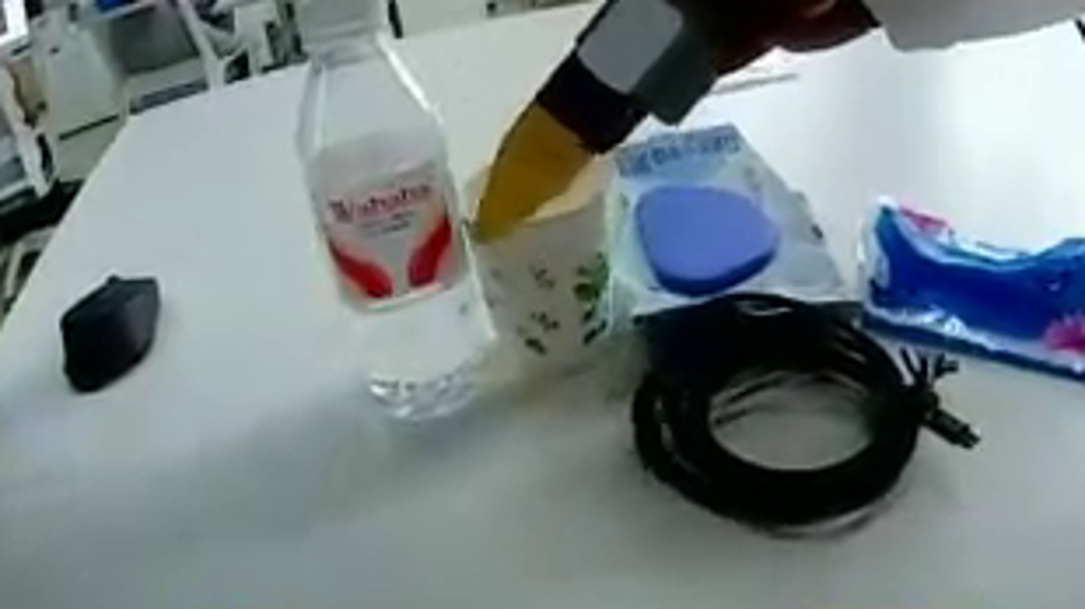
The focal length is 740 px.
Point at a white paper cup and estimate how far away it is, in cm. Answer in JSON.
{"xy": [544, 274], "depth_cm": 29.0}
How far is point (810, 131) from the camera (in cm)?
55.2
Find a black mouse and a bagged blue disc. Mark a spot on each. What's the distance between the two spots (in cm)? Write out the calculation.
Black mouse: pixel (110, 330), depth: about 36.3 cm
Bagged blue disc: pixel (708, 225), depth: about 40.5 cm
Offset in the image plane: about 34.3 cm
Depth offset = 40.5 - 36.3 = 4.2 cm
Straight-line distance = sqrt(offset in the image plane^2 + depth offset^2) = sqrt(34.3^2 + 4.2^2) = 34.6 cm
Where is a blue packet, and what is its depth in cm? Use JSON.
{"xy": [992, 288], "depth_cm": 31.3}
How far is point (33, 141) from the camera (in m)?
2.23
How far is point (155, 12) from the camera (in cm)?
225.4
